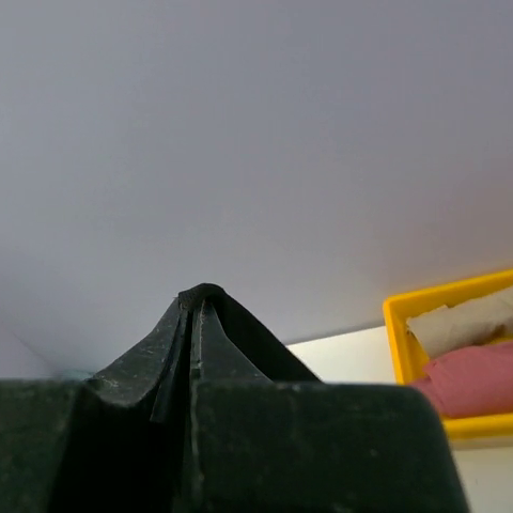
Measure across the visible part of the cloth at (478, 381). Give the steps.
Real size ≈ 8.6 cm
Endpoints: (473, 347), (484, 414)
Size in the image = √((484 - 473)² + (414 - 347)²) = 68 px
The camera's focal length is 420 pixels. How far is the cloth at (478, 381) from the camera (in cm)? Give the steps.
Distance = focal length · real size / size in the image = 420 · 8.6 / 68 = 53.1 cm
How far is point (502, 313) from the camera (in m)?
0.598
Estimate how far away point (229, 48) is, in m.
0.491
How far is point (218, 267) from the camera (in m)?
0.750
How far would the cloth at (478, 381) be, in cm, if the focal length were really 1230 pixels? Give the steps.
Distance = focal length · real size / size in the image = 1230 · 8.6 / 68 = 155.6 cm
